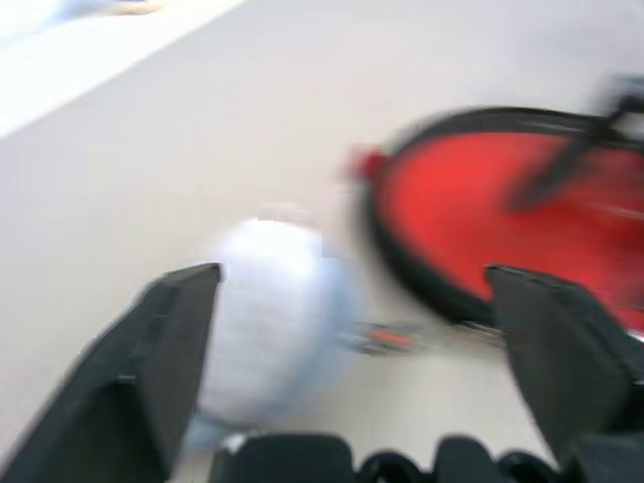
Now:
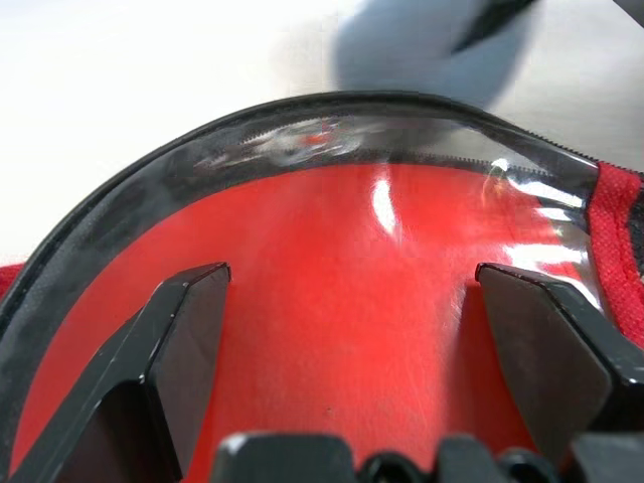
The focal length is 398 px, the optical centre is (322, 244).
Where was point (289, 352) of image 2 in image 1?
[493, 204]
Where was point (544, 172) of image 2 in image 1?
out of view
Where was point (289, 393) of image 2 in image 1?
[491, 218]
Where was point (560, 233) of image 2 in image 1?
out of view
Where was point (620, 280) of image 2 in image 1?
out of view
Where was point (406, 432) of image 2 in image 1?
[542, 240]
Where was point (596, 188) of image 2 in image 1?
out of view
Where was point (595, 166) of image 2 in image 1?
out of view
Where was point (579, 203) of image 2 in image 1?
out of view
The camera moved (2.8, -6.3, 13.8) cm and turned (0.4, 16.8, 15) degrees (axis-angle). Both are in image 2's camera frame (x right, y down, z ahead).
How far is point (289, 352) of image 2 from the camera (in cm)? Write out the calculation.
Match in image 1: (493, 204)
Lens distortion: small
Corrected for the turn = (493, 204) rotated by (-0.4, -16.8, -15) degrees = (354, 184)
Disparity in y = 184 - 352 = -168 px
Pixels from centre = 184 - 244 = -60 px
Depth = (focal length * move down - pixels from centre * move ahead) / disparity = (398 * (-6.3) - (-60) * 13.8) / (-168) = (-2507.4 - (-828)) / (-168) = -1679.4 / (-168) = 10.0 cm
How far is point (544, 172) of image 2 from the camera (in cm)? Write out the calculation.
Match in image 1: out of view, so can't triangulate
Depth: about 11.9 cm
